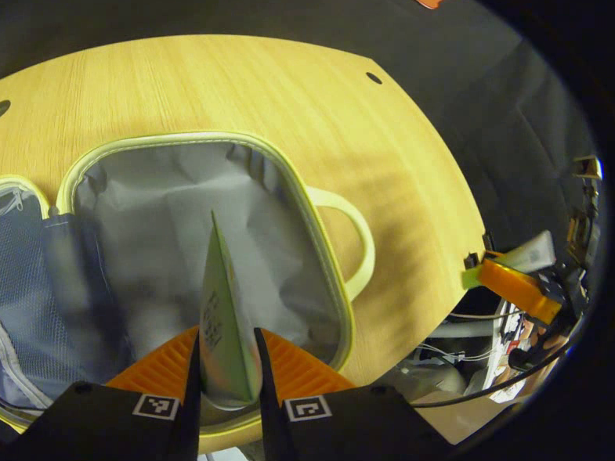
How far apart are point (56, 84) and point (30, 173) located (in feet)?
0.677

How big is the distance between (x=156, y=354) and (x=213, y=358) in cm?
3.1

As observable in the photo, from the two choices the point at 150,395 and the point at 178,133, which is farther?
the point at 178,133

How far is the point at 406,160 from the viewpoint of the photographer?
20.13 inches

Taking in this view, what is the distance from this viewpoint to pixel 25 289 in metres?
0.108

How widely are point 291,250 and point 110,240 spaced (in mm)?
194

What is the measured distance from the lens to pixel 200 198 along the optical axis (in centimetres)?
26.2

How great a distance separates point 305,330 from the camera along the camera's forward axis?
26.5 centimetres

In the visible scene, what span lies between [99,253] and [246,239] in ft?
0.530

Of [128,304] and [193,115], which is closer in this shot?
[128,304]

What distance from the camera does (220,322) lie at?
9.7 cm

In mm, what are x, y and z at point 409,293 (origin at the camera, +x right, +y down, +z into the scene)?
(185, 121, 403)

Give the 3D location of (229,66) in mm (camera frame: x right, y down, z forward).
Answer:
(-112, -338, 349)

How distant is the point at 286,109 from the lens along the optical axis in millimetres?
377

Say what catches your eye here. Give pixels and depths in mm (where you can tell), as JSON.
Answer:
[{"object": "white tube", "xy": [529, 253]}, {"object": "suitcase", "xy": [121, 253], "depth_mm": 197}, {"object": "green tube", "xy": [222, 316], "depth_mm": 97}, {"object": "counter", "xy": [215, 89], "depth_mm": 321}]

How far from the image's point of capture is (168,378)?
2.94 inches

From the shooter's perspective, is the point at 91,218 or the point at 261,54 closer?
the point at 91,218

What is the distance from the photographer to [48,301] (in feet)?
0.394
